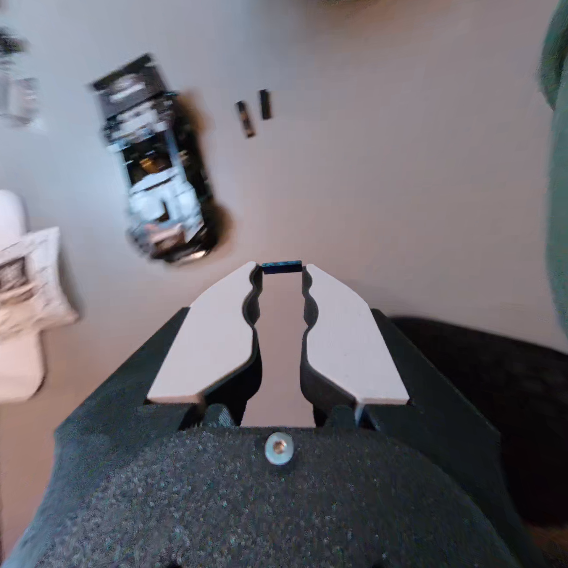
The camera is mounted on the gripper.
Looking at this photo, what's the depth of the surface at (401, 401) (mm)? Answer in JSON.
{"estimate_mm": 62}
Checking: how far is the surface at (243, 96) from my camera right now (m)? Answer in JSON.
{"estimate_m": 0.218}
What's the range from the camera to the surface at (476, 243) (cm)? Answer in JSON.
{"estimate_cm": 18.7}
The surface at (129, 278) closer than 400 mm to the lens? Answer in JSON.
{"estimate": true}
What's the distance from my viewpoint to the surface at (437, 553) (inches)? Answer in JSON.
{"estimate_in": 1.5}
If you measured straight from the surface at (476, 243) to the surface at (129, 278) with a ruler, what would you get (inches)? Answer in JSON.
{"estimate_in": 12.3}
